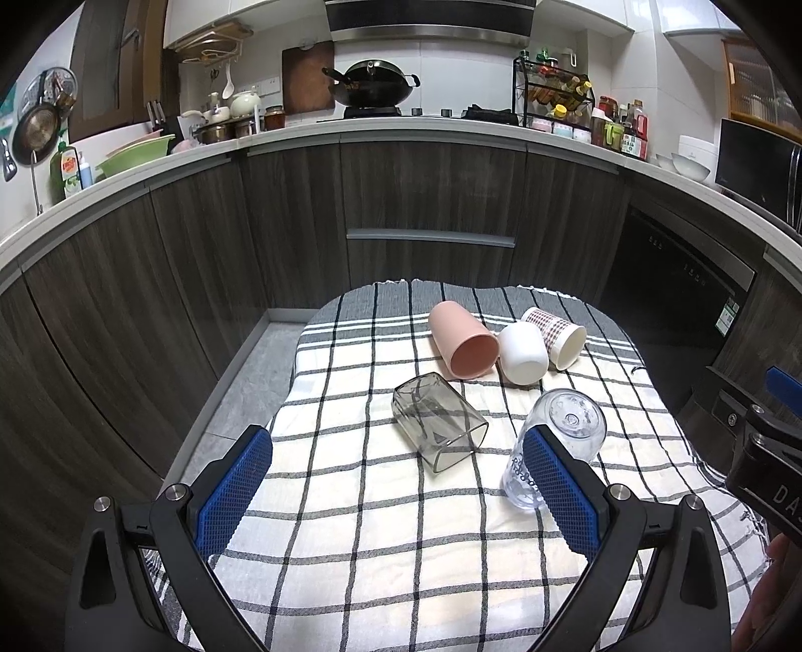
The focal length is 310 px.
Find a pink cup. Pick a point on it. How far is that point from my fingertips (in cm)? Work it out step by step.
Where the fingertips would meet: pixel (396, 420), depth ≈ 13.1 cm
Pink cup: pixel (466, 331), depth ≈ 37.9 cm
Forward = object depth - fingertip depth = 37.9 - 13.1 = 24.8 cm
Right of the fingertips ≈ 8.7 cm
Down from the fingertips ≈ -4.5 cm
Distance = √(forward² + right² + down²) = √(24.8² + 8.7² + (-4.5)²) = 26.7 cm
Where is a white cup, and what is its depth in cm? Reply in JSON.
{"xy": [525, 358], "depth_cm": 36.5}
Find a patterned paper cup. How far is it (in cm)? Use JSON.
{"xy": [564, 338], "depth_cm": 38.1}
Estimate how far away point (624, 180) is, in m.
0.750
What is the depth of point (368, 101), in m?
0.903
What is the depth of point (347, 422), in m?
0.353
